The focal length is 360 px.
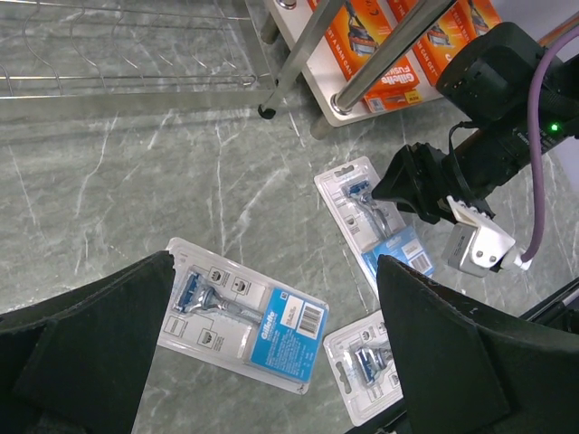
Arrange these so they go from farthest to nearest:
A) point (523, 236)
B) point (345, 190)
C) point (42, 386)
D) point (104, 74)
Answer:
point (523, 236) > point (345, 190) > point (104, 74) > point (42, 386)

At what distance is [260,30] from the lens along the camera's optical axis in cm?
50.9

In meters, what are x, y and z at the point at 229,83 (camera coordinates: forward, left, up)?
(0.459, 0.077, 0.177)

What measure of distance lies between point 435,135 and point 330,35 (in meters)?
0.26

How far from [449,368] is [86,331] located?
3.44 inches

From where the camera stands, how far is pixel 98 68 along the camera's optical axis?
39.4 cm

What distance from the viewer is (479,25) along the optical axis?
1.949 feet

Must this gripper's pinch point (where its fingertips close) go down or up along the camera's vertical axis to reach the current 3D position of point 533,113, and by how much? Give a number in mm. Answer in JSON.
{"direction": "up", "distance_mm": 103}

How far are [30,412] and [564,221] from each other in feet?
2.77

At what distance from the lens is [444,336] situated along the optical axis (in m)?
0.08

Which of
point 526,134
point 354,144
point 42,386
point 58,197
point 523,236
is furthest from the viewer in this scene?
point 523,236

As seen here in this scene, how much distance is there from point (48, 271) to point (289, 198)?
10.41 inches

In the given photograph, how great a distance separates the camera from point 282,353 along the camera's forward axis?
0.36 m

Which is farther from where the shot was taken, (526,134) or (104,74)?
(104,74)

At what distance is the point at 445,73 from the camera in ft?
1.04

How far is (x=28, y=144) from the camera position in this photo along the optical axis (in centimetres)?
34.4

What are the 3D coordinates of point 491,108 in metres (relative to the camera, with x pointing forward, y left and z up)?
(0.307, -0.178, 0.097)

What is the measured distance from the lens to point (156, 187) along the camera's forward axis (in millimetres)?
382

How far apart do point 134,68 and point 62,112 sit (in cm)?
9.9

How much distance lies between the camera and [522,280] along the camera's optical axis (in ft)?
1.89

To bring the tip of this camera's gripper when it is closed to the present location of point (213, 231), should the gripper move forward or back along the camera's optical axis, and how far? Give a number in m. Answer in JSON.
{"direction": "forward", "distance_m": 0.244}

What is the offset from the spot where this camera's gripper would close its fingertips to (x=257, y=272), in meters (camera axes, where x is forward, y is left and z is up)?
(0.248, 0.029, -0.042)

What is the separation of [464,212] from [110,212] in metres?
0.35

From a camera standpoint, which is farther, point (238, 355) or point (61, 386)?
point (238, 355)

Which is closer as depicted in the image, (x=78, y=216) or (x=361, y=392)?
(x=78, y=216)

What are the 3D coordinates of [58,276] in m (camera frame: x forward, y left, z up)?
(0.322, 0.211, -0.052)

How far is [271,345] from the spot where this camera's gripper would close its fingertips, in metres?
0.24
